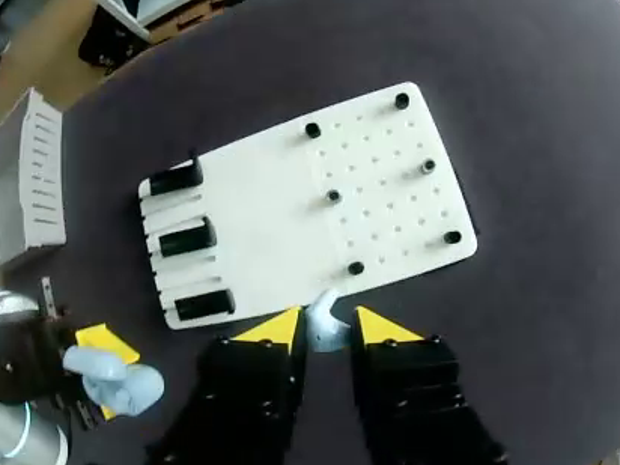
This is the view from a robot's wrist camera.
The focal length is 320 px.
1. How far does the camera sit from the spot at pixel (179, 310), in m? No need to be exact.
0.26 m
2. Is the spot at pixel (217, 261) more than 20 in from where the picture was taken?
no
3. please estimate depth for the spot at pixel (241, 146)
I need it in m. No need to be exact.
0.28 m
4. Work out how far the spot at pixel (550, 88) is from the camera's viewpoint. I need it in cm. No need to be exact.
22 cm
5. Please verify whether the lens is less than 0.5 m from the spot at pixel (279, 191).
yes
